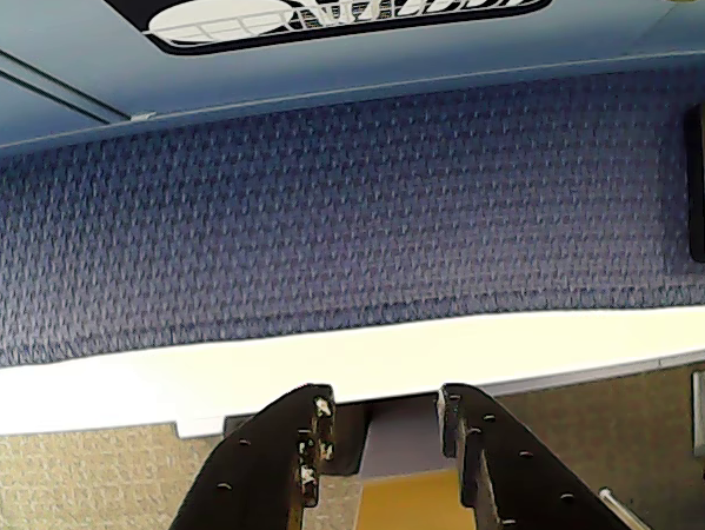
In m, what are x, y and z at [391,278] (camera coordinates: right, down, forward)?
(0.015, 0.005, 0.301)

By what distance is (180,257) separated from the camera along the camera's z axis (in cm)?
30.3

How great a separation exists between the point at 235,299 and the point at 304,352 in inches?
1.51

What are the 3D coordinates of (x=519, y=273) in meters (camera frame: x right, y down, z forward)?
(0.065, 0.003, 0.299)

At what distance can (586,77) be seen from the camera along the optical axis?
29.0 centimetres

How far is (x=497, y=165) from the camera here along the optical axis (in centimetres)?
29.4

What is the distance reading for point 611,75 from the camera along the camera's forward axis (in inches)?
11.40

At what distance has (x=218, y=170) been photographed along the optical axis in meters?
0.299

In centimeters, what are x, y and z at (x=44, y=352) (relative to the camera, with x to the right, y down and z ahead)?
(-12.8, 3.6, 31.6)

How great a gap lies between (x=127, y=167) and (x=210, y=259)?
4.8cm

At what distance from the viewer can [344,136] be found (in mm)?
296

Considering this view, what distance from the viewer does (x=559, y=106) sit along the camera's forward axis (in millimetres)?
291

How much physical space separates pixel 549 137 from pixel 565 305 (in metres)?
0.066

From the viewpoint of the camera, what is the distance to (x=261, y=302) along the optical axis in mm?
304

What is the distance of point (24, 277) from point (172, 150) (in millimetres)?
81

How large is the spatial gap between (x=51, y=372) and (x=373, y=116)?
0.176 metres

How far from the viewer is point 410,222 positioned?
29.8 cm

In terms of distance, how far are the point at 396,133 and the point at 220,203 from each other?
73 mm
